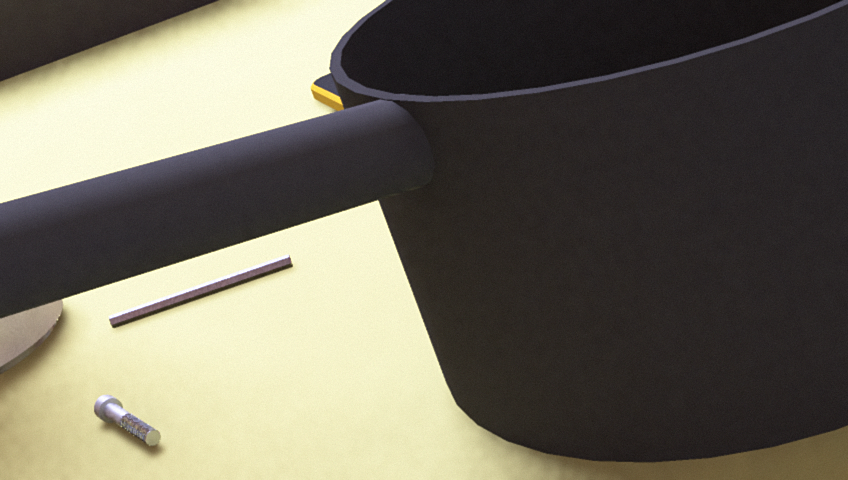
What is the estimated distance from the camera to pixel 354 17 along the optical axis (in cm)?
85.5

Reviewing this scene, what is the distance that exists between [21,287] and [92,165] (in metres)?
0.452

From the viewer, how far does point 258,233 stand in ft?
1.080

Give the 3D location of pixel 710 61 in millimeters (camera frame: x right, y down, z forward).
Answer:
(58, -36, 311)

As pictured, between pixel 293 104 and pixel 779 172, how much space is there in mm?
434

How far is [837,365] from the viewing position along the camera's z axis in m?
0.341

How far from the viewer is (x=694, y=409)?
1.139 ft

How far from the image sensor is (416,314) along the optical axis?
0.472m

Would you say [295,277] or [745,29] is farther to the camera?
[295,277]

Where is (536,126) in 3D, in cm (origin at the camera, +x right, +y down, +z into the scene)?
(2.4, -2.4, 32.6)

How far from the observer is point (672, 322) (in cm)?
33.8

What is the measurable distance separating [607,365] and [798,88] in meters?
0.077

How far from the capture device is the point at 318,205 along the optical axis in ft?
1.096

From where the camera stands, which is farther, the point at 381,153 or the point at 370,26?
the point at 370,26

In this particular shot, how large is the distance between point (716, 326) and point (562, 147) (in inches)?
2.09

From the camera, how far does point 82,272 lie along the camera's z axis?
0.999ft

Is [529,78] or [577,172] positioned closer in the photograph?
[577,172]
